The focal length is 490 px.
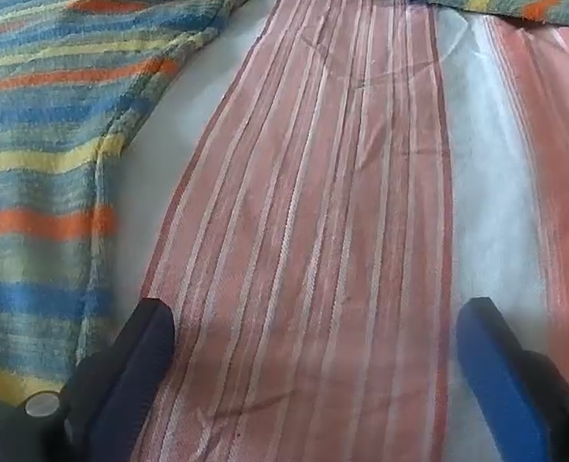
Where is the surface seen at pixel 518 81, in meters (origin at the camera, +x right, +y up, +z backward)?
(0.090, 0.056, -0.164)

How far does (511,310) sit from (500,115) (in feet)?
0.25

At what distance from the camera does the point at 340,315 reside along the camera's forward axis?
4.55 inches

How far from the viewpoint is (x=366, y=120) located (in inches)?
6.23

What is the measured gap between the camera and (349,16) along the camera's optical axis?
20.9 centimetres

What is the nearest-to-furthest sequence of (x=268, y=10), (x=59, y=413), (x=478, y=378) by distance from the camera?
(x=59, y=413), (x=478, y=378), (x=268, y=10)

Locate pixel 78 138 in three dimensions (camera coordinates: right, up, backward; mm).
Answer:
(-77, 33, -167)

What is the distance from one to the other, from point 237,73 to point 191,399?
12.9cm

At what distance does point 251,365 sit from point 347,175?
64 mm

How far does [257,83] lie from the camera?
0.18 meters

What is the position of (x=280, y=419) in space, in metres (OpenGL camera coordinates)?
(-0.001, -0.042, -0.101)

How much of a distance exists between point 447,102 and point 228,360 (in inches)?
4.51

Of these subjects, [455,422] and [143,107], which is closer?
[455,422]

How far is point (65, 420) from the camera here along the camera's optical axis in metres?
0.07

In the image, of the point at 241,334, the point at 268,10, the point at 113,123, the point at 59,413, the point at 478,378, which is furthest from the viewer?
the point at 268,10

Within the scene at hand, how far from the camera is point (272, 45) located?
0.20 metres

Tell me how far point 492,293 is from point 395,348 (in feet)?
0.09

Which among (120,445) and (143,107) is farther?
(143,107)

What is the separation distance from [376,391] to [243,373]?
31 mm

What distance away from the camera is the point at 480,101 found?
158 mm

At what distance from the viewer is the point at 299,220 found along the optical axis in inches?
5.31

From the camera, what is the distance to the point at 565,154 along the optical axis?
0.449 ft

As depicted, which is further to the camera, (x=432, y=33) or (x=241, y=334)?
(x=432, y=33)
